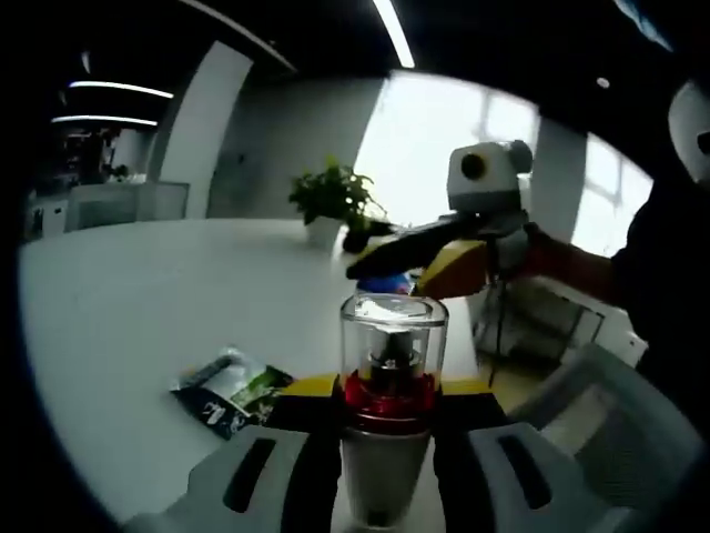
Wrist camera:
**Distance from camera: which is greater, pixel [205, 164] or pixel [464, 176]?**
Pixel [205, 164]

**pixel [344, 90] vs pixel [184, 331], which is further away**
Pixel [344, 90]

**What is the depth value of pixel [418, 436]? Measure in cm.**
7.8 cm

